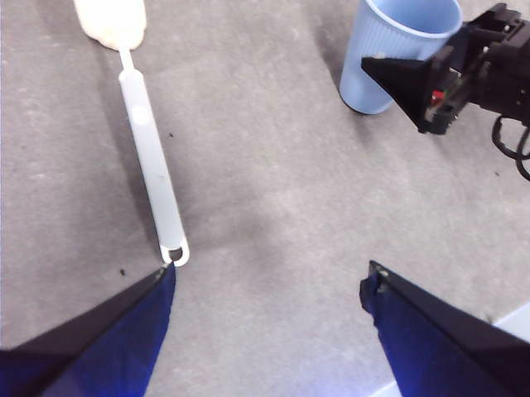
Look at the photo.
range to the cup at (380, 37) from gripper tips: 24.5 cm
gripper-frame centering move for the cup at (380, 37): 8.7 cm right; 8.7 cm up
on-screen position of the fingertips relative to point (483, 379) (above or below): above
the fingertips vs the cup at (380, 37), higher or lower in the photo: lower
